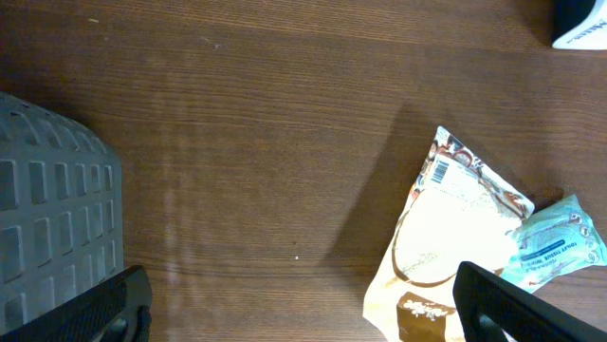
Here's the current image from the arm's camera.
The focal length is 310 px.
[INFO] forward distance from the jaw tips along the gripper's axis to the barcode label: 22 cm
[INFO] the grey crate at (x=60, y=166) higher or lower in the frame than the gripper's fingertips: higher
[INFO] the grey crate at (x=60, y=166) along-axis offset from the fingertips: 12 cm
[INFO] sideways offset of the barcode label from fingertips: 15 cm to the right
